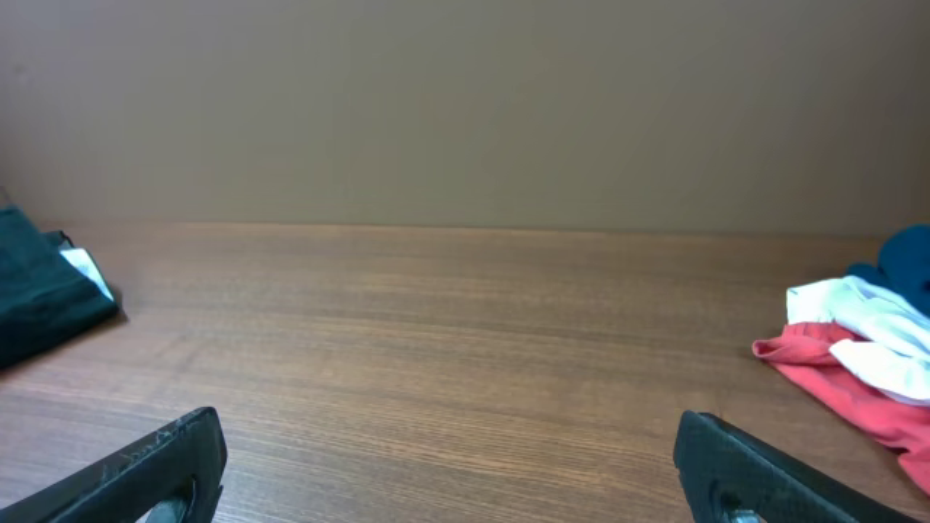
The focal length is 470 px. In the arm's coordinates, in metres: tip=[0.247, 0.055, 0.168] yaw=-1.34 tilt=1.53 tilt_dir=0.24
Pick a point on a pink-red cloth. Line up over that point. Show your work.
Pink-red cloth: at (892, 422)
Going straight down, the gripper lands: below the picture
Offset right in the picture ≈ 0.258 m
Offset up in the picture ≈ 0.149 m
Picture right, in the arm's axes = (cos(yaw), sin(yaw)) = (cos(-1.34), sin(-1.34)) = (0.229, -0.973)
Picture up, in the arm's axes = (-sin(yaw), cos(yaw)) = (0.973, 0.229)
Move = offset right × picture right + offset up × picture up = 0.258 × (0.229, -0.973) + 0.149 × (0.973, 0.229) = (0.204, -0.217) m
Goal = tip + move = (0.247, 0.055) + (0.204, -0.217) = (0.451, -0.162) m
Length of the move = √(0.204² + (-0.217)²) = 0.298 m
Already lined up (within 0.02 m)? 0.298 ≥ 0.02, so no
